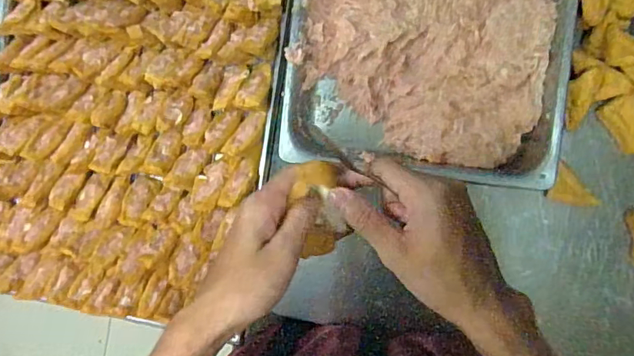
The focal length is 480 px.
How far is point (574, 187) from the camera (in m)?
0.573
